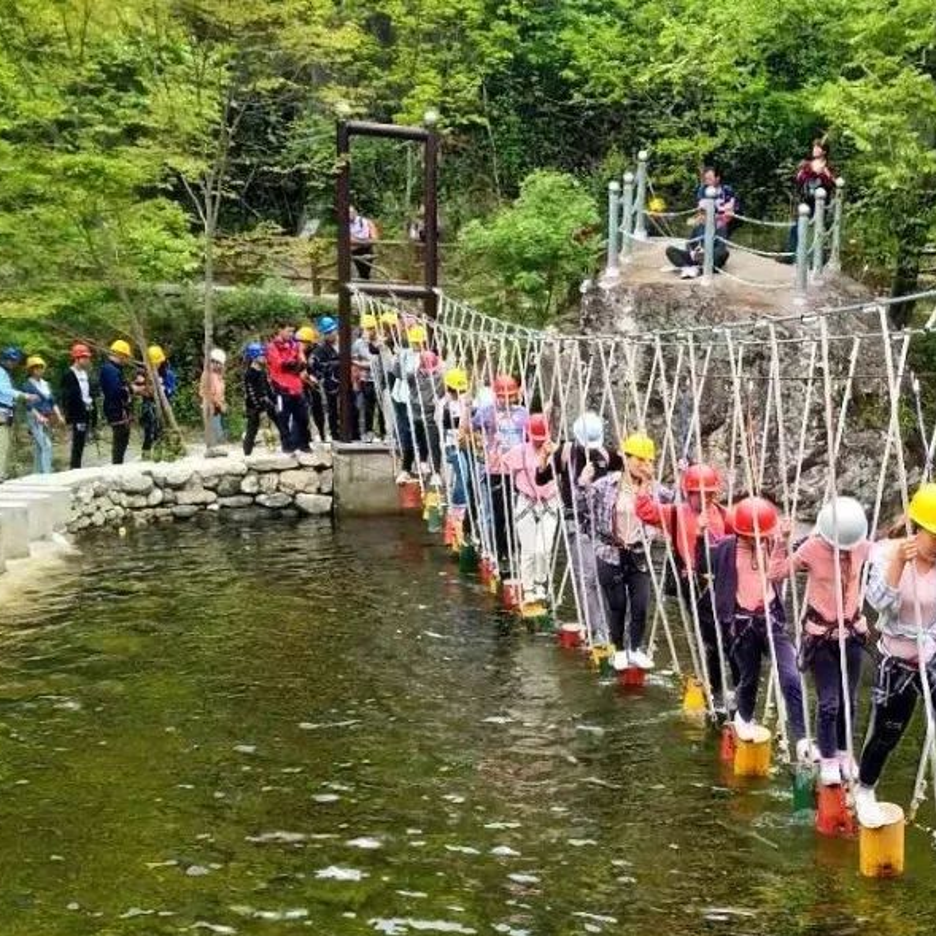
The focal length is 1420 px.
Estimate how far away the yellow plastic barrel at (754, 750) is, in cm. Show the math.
Opposite edges: (754, 722), (754, 777)
Real size ≈ 31.1 cm
Apparent size = 777 - 722 = 55 px
Depth = focal length · real size / apparent size = 1420 · 31.1 / 55 = 802.9 cm
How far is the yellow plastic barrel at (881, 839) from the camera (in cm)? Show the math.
Opposite edges: (882, 801), (880, 878)
Real size ≈ 34.6 cm
Apparent size = √((882 - 880)² + (878 - 801)²) = 77 px
Depth = focal length · real size / apparent size = 1420 · 34.6 / 77 = 638.1 cm
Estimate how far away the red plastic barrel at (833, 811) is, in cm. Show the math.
Opposite edges: (835, 784), (835, 836)
Real size ≈ 25.8 cm
Apparent size = 836 - 784 = 52 px
Depth = focal length · real size / apparent size = 1420 · 25.8 / 52 = 704.5 cm
